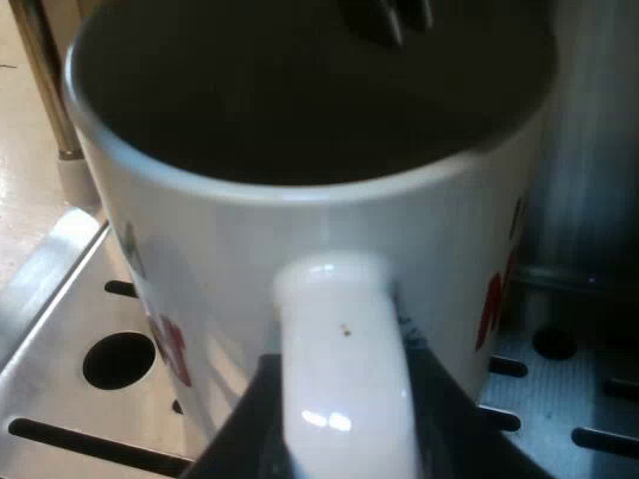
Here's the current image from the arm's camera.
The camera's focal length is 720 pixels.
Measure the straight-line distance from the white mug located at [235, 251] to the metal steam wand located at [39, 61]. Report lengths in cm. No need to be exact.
Roughly 10 centimeters.
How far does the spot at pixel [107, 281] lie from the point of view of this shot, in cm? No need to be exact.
Roughly 22 centimeters.
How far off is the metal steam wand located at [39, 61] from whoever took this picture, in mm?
Roughly 180 millimeters.
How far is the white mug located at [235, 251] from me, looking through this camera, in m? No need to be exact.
Roughly 0.10 meters.
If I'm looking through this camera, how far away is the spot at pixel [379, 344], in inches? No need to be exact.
Roughly 4 inches.
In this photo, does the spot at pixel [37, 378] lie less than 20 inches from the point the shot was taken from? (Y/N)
Y.
